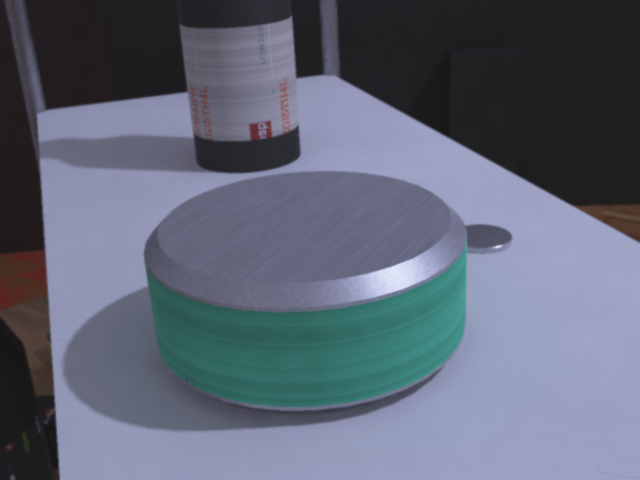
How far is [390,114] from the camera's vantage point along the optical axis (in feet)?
1.446

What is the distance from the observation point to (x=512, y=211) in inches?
11.96

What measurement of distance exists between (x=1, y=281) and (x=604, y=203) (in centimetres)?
259.5

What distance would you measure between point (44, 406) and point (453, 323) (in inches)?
20.08

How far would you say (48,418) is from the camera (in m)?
0.619

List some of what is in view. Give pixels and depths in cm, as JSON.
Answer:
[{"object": "can", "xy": [308, 290], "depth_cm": 17.9}]

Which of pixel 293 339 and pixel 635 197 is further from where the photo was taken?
pixel 635 197

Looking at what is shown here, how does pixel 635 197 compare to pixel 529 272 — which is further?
pixel 635 197

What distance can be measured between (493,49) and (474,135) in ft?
0.224

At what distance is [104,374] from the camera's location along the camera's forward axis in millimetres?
215

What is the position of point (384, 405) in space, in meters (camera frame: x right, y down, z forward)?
(0.016, 0.040, 0.195)

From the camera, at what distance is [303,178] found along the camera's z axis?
0.244 m

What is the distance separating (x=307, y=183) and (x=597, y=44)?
0.475 m

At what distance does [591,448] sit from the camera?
0.177 m

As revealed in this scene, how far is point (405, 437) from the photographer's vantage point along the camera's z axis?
0.184 m

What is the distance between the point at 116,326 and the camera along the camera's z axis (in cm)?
23.9

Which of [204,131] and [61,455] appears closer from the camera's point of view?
[61,455]

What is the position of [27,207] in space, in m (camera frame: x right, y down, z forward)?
(-1.099, -0.122, 3.049)
